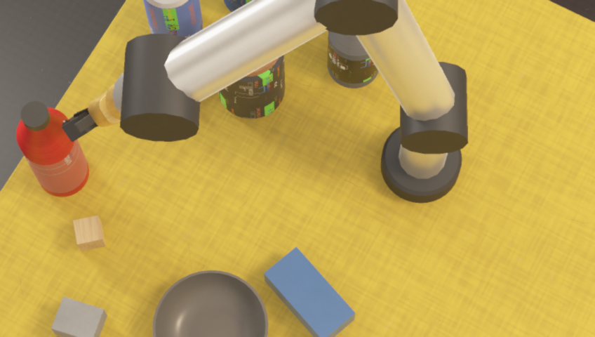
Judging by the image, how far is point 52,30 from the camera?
256.3 cm

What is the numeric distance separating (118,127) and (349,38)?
308 mm

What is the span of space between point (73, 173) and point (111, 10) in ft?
3.458

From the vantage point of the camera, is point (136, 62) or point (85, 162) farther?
point (85, 162)

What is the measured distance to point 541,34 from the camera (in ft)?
5.559

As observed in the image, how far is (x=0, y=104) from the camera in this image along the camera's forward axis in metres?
2.512

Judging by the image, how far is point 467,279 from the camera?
5.210 feet

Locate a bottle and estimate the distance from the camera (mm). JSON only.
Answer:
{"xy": [51, 150], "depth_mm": 1495}

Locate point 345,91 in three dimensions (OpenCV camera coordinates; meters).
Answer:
(0.059, -0.095, 1.669)

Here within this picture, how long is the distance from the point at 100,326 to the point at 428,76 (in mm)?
497

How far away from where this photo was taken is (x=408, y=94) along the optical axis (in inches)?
53.39

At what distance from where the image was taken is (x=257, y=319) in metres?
1.556

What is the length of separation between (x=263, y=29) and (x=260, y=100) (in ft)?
1.357

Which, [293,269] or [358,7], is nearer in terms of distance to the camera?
[358,7]

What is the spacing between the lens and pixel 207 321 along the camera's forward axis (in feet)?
5.145

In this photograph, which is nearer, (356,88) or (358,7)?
(358,7)

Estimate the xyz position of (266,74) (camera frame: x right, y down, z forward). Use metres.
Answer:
(-0.036, -0.107, 1.545)

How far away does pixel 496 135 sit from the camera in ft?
5.410
